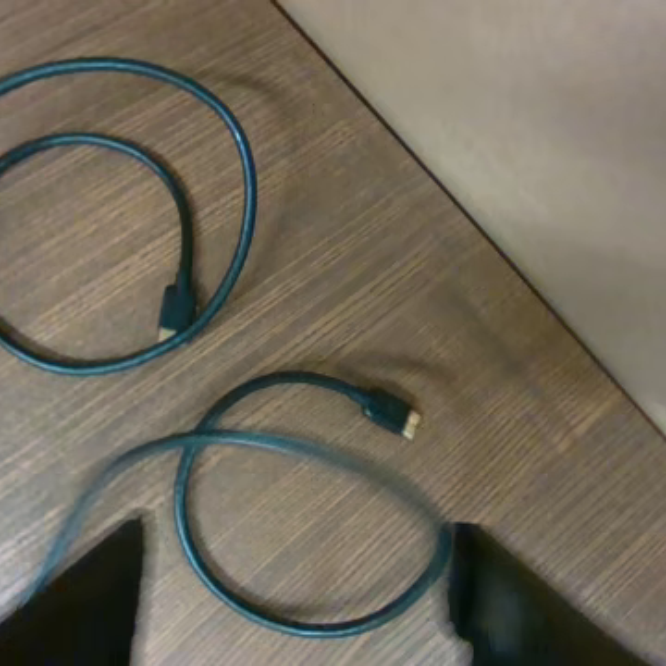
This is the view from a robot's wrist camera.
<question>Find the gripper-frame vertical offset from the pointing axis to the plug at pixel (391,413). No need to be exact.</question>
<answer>Down by 8 cm</answer>
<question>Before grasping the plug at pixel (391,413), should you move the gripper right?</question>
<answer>Yes</answer>
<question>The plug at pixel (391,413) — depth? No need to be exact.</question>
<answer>28 cm</answer>
